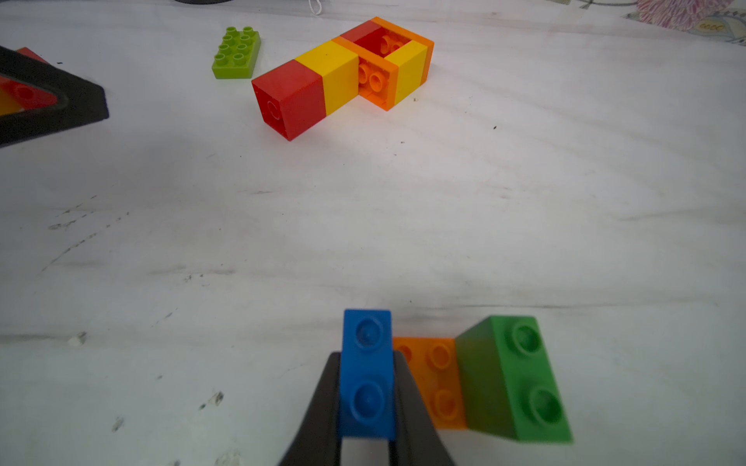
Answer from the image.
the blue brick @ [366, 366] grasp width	1.6 centimetres
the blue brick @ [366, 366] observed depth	7.7 centimetres
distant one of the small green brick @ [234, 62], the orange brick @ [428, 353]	the small green brick
